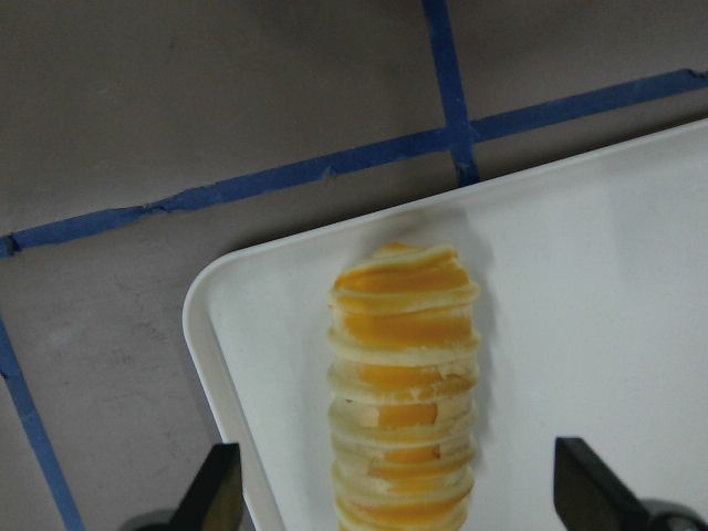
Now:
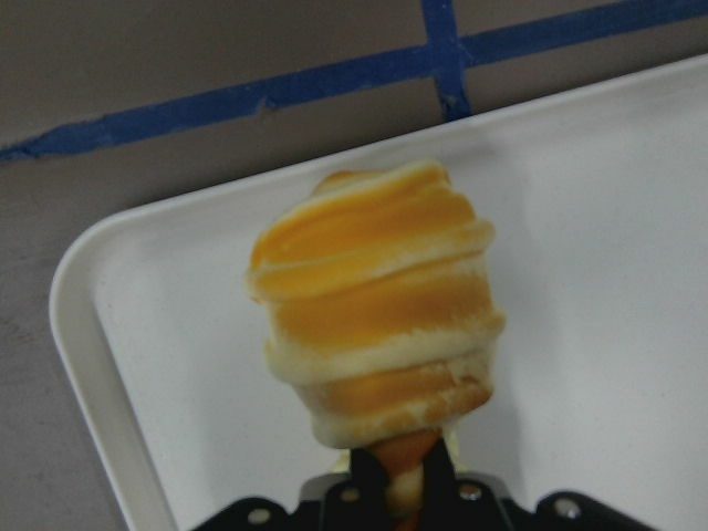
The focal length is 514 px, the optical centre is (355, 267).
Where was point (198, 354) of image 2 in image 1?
[281, 349]
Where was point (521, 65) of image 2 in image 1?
[515, 140]
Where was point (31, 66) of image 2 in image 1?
[166, 150]
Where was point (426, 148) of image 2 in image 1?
[445, 202]
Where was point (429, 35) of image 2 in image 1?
[447, 120]
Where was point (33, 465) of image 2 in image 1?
[163, 426]
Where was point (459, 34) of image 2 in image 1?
[469, 119]
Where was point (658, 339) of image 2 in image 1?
[621, 338]
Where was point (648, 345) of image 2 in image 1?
[613, 343]
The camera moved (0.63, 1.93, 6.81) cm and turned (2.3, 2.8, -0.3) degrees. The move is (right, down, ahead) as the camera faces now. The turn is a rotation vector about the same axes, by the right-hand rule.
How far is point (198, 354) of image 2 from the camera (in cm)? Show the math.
In image 1: (281, 349)
Lens distortion: small
Corrected for the turn = (281, 349) rotated by (-2.3, -2.8, 0.3) degrees = (254, 371)
Parallax in x = 254 - 198 = 56 px
Pixels from centre = 254 - 355 = -101 px
Depth = (focal length * move right - pixels from centre * move ahead) / parallax = (514 * 0.63 - (-101) * 6.81) / 56 = (323.82 - (-687.81)) / 56 = 1011.63 / 56 = 18.1 cm
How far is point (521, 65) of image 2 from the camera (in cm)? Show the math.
In image 1: (515, 140)
Lens distortion: small
Corrected for the turn = (515, 140) rotated by (-2.3, -2.8, 0.3) degrees = (487, 164)
Parallax in y = 164 - 65 = 99 px
Pixels from centre = 164 - 267 = -103 px
Depth = (focal length * move down - pixels from centre * move ahead) / parallax = (514 * 1.93 - (-103) * 6.81) / 99 = (992.02 - (-701.43)) / 99 = 1693.45 / 99 = 17.1 cm
